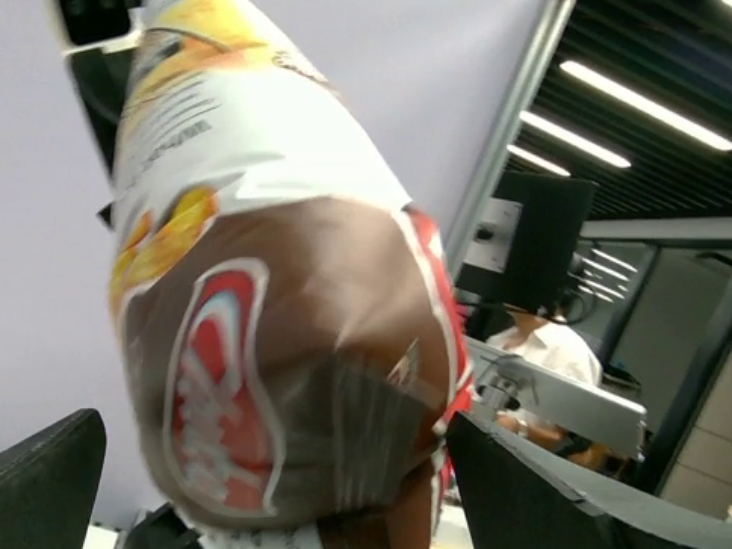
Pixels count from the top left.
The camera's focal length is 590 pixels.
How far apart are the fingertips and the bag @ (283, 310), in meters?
0.042 meters

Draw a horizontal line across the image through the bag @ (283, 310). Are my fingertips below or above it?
below

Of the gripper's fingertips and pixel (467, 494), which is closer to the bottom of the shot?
pixel (467, 494)

